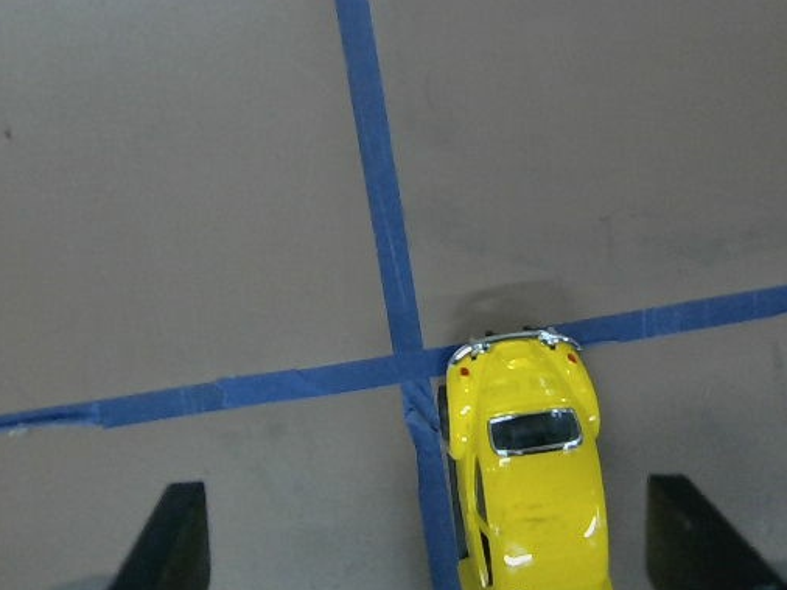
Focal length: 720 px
Straight-line distance, gripper fingertips to the yellow beetle car at column 531, row 483? Answer in a sentence.
The distance from the fingertips to the yellow beetle car at column 531, row 483 is 6.2 centimetres.
